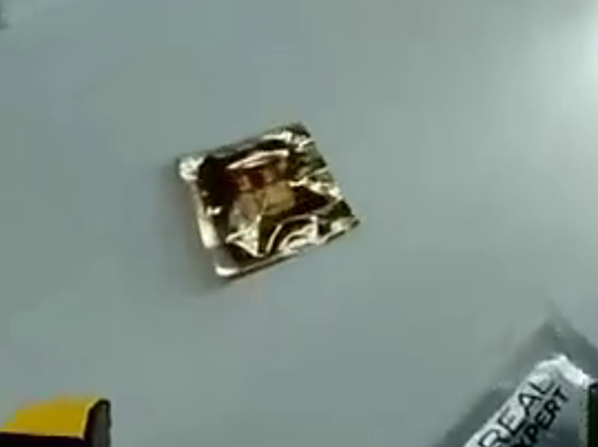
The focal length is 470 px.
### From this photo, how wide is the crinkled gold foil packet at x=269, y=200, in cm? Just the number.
6.2

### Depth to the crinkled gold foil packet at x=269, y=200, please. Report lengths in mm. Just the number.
200

